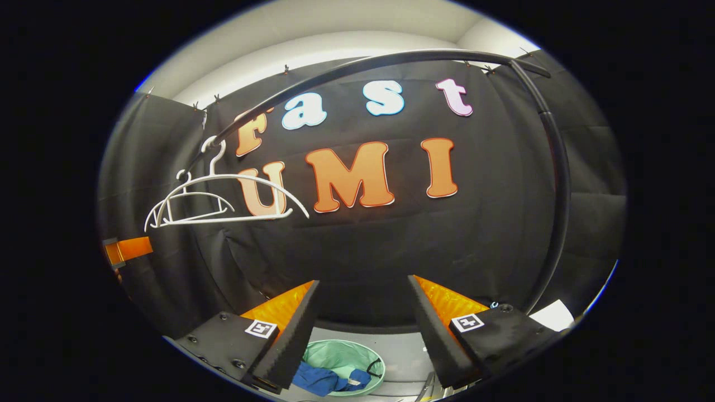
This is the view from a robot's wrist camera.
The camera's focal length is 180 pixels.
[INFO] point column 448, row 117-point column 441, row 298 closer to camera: point column 441, row 298
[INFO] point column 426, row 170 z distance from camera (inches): 29.7
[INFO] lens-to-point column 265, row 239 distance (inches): 35.5
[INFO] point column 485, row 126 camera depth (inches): 26.6
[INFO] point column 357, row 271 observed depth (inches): 35.4
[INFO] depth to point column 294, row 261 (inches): 36.2
